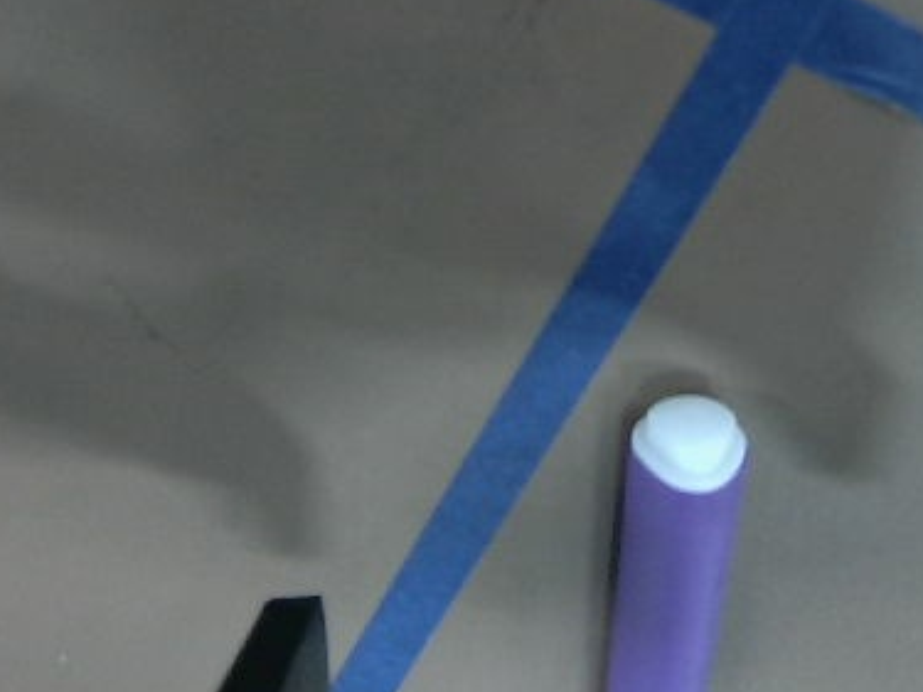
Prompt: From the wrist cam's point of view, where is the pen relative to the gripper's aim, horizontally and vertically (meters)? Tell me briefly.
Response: Roughly 0.001 m to the right and 0.003 m up.

